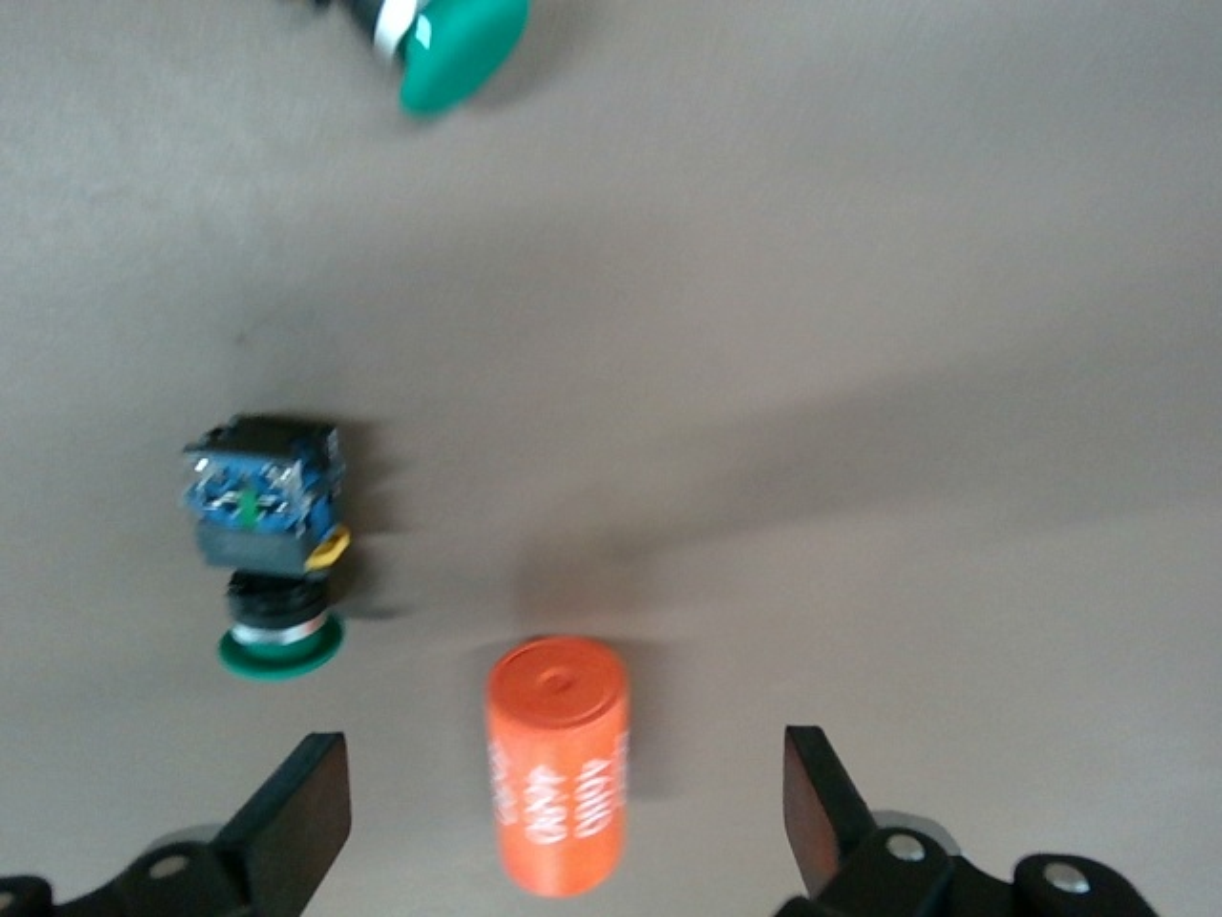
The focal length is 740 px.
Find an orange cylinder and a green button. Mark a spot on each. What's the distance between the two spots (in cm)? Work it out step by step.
Orange cylinder: pixel (558, 688), depth ≈ 24.1 cm
Green button: pixel (461, 39), depth ≈ 15.8 cm
Offset across the image ≈ 16.5 cm
Depth offset = 24.1 - 15.8 = 8.3 cm
Total distance = √(offset across the image² + depth offset²) = √(16.5² + 8.3²) = 18.5 cm
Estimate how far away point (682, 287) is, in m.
0.208
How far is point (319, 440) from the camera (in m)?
0.225
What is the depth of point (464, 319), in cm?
21.4
